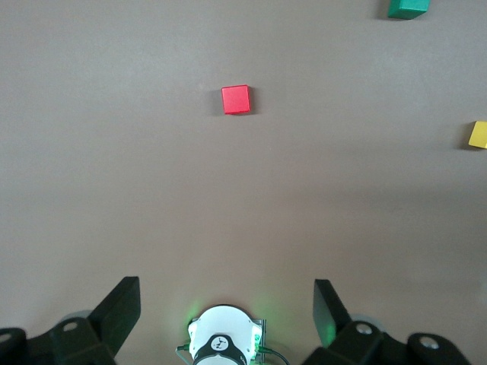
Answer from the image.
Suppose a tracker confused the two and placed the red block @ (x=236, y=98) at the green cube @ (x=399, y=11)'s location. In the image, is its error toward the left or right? right
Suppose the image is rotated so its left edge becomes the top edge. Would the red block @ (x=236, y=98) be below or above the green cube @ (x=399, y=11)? above
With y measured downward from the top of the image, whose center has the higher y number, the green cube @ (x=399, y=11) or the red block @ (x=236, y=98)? the red block
